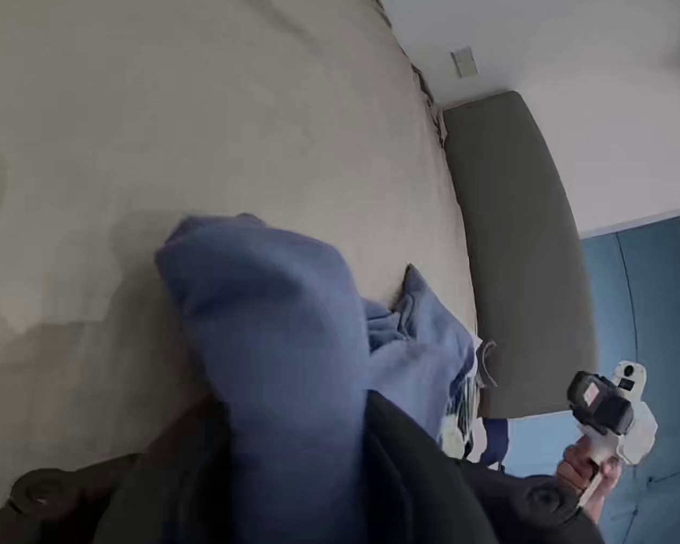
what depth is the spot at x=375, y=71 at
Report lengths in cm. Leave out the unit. 42.6
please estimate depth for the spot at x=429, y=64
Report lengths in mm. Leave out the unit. 1201
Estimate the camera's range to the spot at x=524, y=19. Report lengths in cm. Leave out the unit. 87.9
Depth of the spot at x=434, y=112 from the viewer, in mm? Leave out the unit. 1366
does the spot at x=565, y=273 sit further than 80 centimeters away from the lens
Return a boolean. True
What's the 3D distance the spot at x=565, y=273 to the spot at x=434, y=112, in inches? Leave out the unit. 38.1
